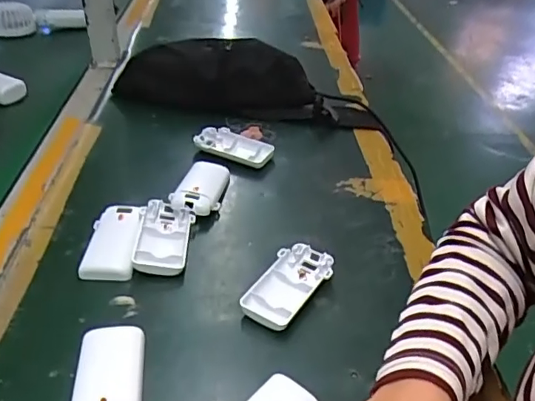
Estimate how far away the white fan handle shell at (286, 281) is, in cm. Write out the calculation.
Edge pixels: (315, 250), (257, 323)
Physical span: about 8.0 cm
Apparent span = sqrt((315 - 257)^2 + (323 - 250)^2) = 93 px
Focal length: about 510 px
Depth = focal length * physical span / apparent span = 510 * 8.0 / 93 = 43.9 cm
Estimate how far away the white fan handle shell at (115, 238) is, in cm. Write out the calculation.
Edge pixels: (118, 205), (103, 281)
Physical span: about 7.0 cm
Apparent span = sqrt((118 - 103)^2 + (281 - 205)^2) = 77 px
Depth = focal length * physical span / apparent span = 510 * 7.0 / 77 = 46.4 cm
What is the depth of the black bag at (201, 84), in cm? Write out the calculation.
Edge pixels: (124, 67), (315, 91)
Physical span: about 27.6 cm
Apparent span = sqrt((315 - 124)^2 + (91 - 67)^2) = 193 px
Depth = focal length * physical span / apparent span = 510 * 27.6 / 193 = 72.9 cm
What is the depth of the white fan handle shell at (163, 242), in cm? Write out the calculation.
Edge pixels: (168, 203), (150, 274)
Physical span: about 6.8 cm
Apparent span = sqrt((168 - 150)^2 + (274 - 203)^2) = 73 px
Depth = focal length * physical span / apparent span = 510 * 6.8 / 73 = 47.5 cm
